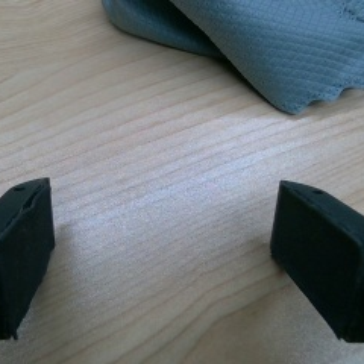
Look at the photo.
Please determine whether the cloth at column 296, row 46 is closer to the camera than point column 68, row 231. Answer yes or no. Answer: no
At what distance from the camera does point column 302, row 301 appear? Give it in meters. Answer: 0.103
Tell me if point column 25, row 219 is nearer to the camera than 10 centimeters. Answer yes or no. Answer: yes
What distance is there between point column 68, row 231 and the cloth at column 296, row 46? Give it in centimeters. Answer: 10.6
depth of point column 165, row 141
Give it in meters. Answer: 0.125
